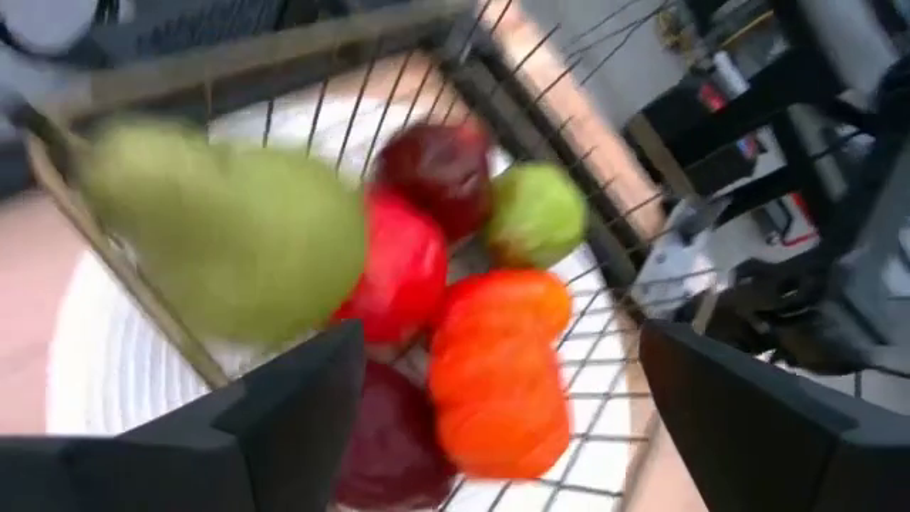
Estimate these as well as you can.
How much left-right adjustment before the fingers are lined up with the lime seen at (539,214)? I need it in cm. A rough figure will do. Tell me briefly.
About 4 cm to the right, I think.
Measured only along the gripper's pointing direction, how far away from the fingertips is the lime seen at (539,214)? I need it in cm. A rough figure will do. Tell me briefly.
18 cm from the fingertips.
